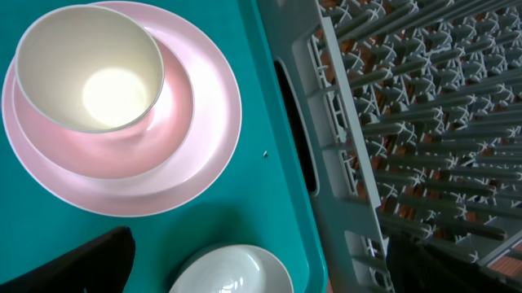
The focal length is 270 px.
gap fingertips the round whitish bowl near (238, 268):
20.6 cm
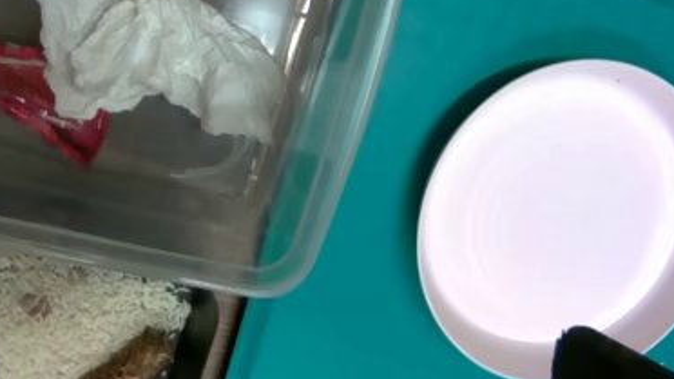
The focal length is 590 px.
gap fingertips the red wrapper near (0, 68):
21.0 cm
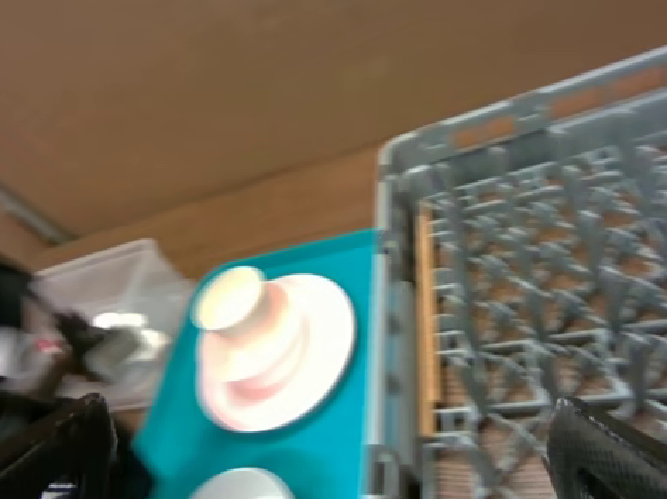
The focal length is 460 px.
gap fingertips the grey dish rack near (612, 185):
44.4 cm
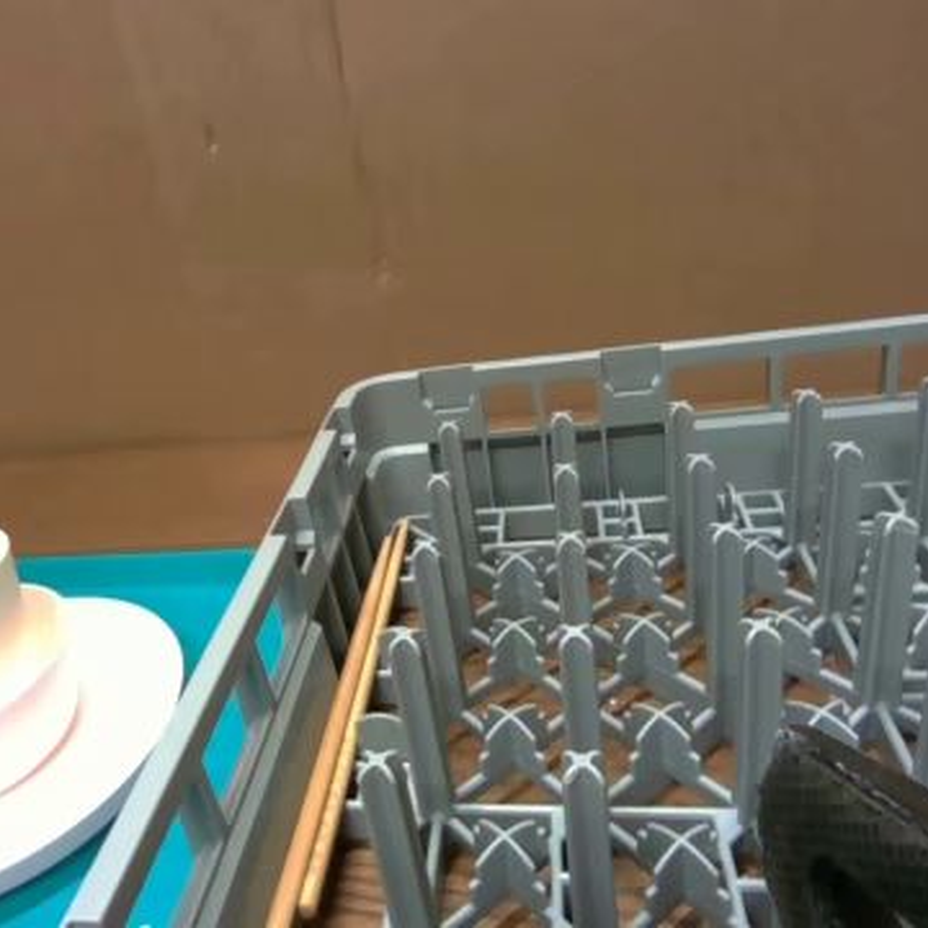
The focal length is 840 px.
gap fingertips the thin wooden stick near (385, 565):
33.9 cm
